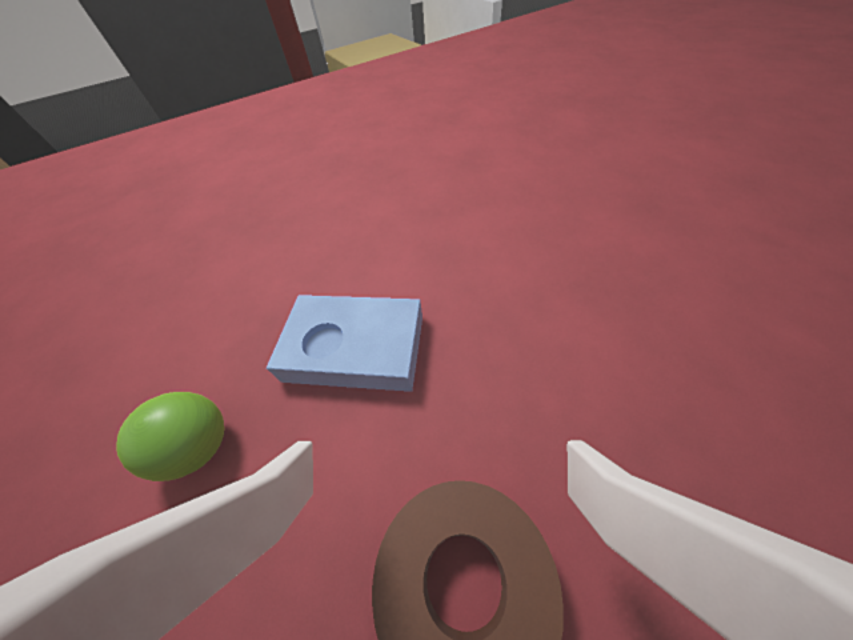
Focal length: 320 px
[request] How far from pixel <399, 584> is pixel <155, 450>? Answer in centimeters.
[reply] 12.1 cm
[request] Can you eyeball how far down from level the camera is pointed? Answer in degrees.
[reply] 54 degrees
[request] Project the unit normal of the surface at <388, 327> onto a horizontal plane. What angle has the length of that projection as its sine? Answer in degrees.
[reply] 0 degrees
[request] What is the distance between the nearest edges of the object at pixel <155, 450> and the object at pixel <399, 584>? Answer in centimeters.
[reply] 9.8 cm
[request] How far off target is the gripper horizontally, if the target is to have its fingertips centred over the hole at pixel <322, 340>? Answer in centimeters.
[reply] 10.7 cm
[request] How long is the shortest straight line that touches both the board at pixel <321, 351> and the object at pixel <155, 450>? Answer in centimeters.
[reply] 3.0 cm
